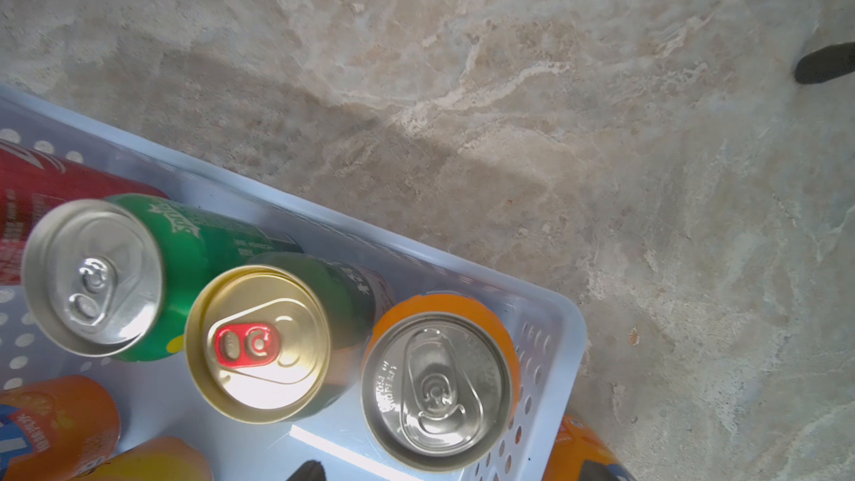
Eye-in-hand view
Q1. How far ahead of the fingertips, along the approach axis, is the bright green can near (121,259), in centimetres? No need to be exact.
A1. 5 cm.

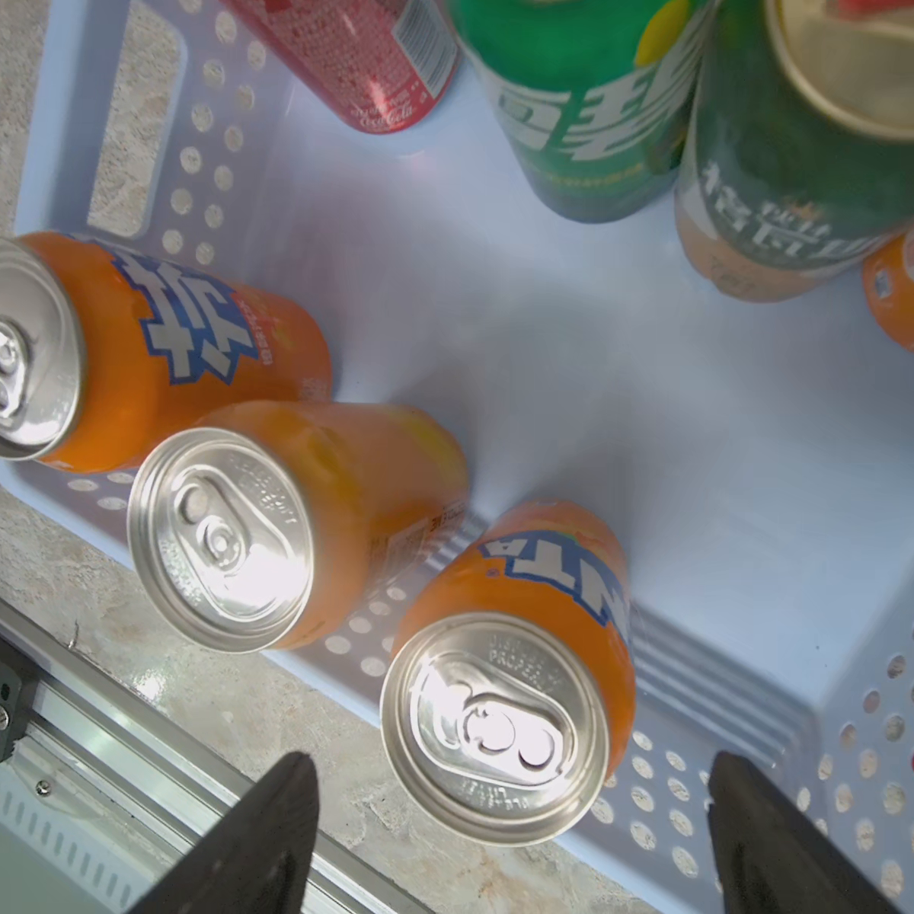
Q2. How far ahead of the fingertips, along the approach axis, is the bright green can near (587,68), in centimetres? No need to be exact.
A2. 7 cm.

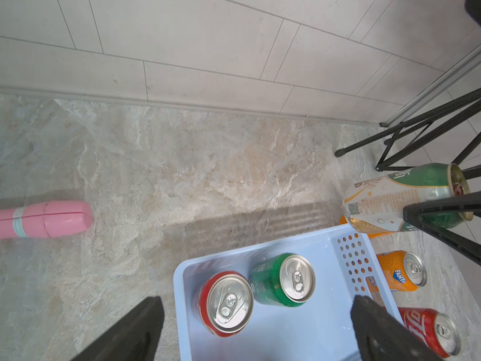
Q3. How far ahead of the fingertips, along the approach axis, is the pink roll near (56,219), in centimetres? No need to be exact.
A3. 15 cm.

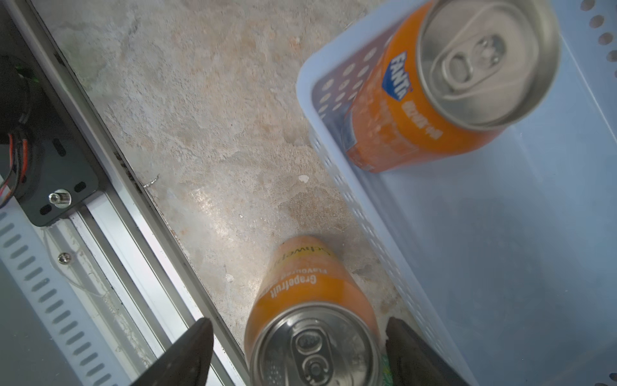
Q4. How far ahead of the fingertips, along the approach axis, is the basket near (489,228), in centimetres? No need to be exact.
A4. 11 cm.

